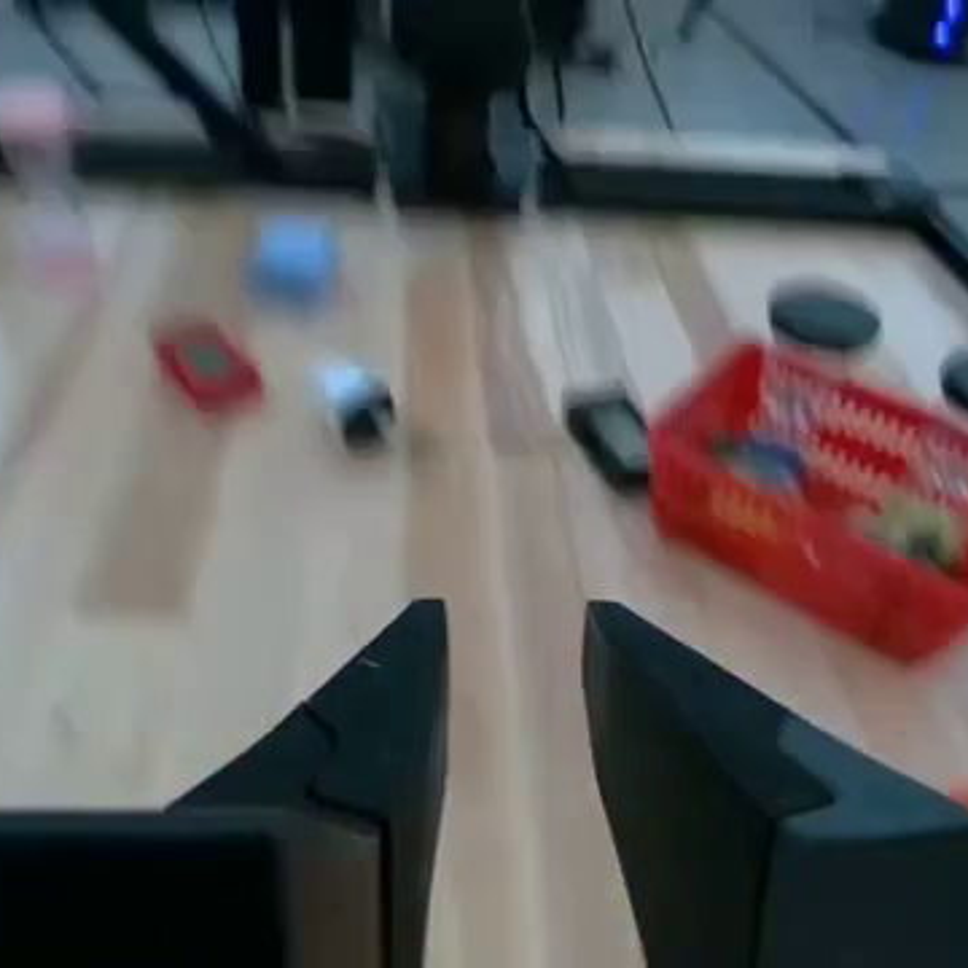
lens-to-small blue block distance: 52.1 cm
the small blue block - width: 4.6 cm
